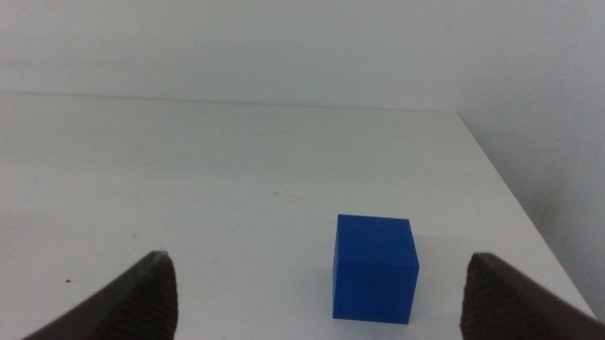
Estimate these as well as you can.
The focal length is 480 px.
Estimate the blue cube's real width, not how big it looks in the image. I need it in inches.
2.0 inches
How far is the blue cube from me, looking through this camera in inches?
11.3 inches
